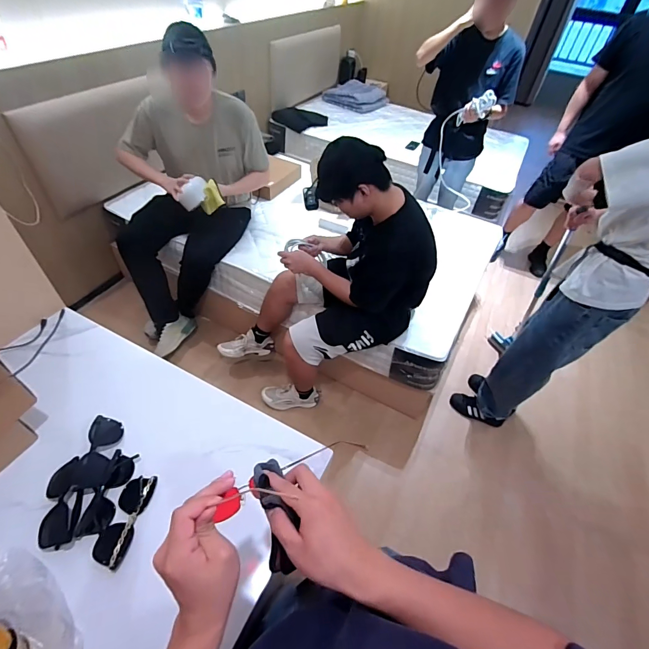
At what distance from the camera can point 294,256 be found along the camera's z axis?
4.328 feet

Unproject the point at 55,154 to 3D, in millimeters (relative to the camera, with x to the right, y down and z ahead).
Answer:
(-1236, -779, 1634)

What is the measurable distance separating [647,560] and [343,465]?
1122mm

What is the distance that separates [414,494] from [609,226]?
121.3 centimetres

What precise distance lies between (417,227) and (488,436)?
43.81 inches

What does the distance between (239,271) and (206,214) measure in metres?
0.298

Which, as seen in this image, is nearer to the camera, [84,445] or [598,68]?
[84,445]

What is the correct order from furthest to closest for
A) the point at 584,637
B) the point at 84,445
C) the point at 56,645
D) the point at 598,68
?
the point at 598,68, the point at 584,637, the point at 84,445, the point at 56,645

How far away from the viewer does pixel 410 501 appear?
4.910ft

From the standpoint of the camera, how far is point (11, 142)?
1.489m

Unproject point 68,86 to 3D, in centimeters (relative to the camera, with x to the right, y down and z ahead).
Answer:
(-114.3, -106.2, 158.9)

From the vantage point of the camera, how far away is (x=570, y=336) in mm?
1211

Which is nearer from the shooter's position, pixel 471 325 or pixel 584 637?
pixel 584 637

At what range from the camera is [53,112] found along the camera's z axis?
1558mm

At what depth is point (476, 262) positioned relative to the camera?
6.112ft

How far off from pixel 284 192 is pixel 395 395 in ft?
4.413

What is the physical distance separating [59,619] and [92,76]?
81.14 inches

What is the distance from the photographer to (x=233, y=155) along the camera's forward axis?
167.3 centimetres

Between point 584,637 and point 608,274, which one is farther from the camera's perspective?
point 584,637

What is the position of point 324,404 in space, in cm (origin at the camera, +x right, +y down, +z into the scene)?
(0.1, 41.0, 183.1)

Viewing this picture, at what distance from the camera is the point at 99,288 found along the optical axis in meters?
2.133

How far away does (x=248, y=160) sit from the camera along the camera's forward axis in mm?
1704

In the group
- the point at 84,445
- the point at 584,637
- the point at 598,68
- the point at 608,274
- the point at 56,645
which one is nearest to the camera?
the point at 56,645
